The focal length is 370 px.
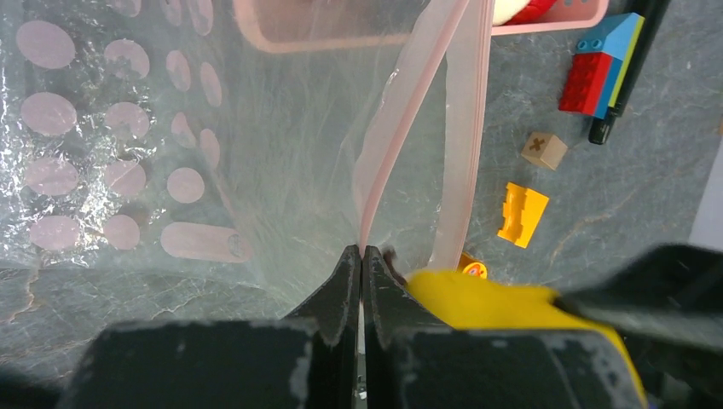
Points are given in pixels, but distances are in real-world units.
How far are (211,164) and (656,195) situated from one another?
0.626m

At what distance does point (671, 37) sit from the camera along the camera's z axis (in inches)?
18.44

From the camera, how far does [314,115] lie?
337mm

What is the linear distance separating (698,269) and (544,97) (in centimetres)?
30.7

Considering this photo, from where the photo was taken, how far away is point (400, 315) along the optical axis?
0.262ft

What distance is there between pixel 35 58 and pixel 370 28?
0.244 meters

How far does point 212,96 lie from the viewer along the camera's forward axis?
0.295m

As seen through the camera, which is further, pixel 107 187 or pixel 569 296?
pixel 107 187

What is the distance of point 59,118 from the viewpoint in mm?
250

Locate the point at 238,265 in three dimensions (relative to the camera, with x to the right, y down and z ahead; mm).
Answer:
(-117, 54, 334)

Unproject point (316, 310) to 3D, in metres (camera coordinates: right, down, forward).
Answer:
(-0.011, 0.024, 0.083)

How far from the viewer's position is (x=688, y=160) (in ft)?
1.863

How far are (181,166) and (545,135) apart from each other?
1.198 feet

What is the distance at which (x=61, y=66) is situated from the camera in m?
0.243

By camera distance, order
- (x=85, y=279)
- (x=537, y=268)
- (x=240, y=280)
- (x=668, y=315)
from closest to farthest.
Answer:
(x=668, y=315), (x=85, y=279), (x=240, y=280), (x=537, y=268)

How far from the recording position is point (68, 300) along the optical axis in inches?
11.07

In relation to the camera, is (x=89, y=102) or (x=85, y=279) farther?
(x=85, y=279)

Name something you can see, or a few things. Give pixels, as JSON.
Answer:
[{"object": "pink zipper", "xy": [401, 128]}]
